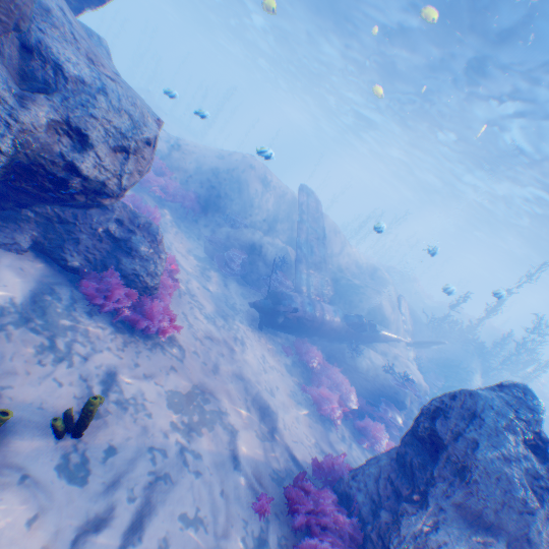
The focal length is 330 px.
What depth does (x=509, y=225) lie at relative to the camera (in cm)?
3264

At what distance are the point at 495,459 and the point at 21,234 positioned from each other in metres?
8.28

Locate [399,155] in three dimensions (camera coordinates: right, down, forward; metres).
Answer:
(14.27, -13.60, 37.80)

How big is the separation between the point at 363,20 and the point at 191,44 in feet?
232

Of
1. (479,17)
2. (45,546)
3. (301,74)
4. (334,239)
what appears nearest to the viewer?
(45,546)

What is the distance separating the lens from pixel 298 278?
1350 cm

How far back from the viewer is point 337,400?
1015cm

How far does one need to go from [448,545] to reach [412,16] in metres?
19.6

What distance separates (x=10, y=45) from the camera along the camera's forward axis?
4.44 metres

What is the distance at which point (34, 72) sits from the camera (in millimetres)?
4688

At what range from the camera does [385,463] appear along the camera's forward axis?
5.73 m

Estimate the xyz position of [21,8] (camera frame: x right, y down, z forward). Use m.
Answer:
(-3.25, -3.41, 4.31)

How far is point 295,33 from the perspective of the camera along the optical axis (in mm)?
26959

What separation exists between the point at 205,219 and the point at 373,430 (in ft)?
35.1

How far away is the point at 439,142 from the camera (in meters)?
26.4

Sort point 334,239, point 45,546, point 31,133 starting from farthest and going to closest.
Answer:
point 334,239 → point 31,133 → point 45,546

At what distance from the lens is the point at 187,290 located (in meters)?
9.83

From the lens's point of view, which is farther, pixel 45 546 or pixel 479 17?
pixel 479 17

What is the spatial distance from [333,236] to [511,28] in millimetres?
10840

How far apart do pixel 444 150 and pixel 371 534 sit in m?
29.4

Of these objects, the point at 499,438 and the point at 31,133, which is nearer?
the point at 31,133

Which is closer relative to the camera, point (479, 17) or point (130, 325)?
point (130, 325)

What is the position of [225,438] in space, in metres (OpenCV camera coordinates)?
(-0.84, 2.82, 5.46)
